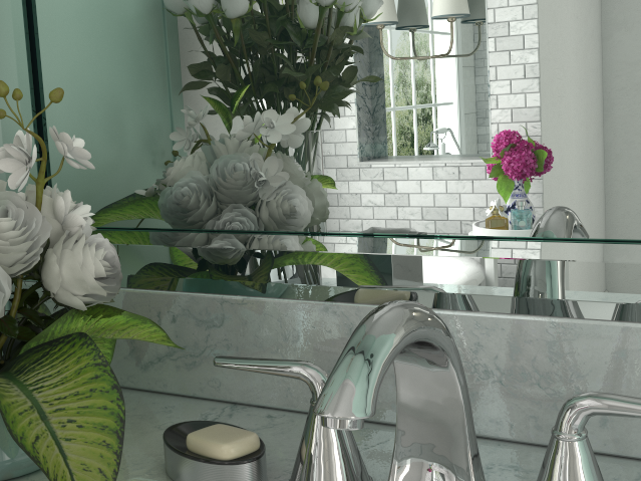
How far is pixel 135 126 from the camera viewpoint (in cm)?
110

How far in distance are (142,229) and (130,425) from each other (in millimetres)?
245

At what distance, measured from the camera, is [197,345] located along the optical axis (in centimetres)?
109

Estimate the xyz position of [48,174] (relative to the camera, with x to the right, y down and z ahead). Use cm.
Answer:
(-37, -9, 118)

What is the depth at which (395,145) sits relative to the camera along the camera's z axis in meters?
0.95

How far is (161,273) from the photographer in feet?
3.61

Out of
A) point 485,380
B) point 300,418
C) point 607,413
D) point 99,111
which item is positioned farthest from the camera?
point 99,111

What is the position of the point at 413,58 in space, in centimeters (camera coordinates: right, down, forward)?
(10, -19, 92)

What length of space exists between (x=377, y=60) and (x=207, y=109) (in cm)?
23

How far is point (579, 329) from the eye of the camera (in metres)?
0.88

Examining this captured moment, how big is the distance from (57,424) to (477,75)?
522 millimetres

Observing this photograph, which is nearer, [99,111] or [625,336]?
[625,336]

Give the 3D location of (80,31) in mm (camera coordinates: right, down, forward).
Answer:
(-307, -267, 1117)

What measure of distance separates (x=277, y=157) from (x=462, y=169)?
22 cm

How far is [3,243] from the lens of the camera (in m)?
0.83

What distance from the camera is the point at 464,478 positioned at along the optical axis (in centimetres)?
75

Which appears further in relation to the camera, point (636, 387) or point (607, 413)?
point (636, 387)

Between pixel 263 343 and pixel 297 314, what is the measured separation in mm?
62

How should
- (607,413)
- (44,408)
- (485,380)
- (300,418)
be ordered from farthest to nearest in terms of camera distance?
(300,418)
(485,380)
(44,408)
(607,413)

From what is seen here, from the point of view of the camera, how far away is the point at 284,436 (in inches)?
38.4

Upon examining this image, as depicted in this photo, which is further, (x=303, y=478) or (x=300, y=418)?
(x=300, y=418)

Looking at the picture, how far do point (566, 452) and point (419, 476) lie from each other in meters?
0.13

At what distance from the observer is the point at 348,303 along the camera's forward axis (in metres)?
0.99
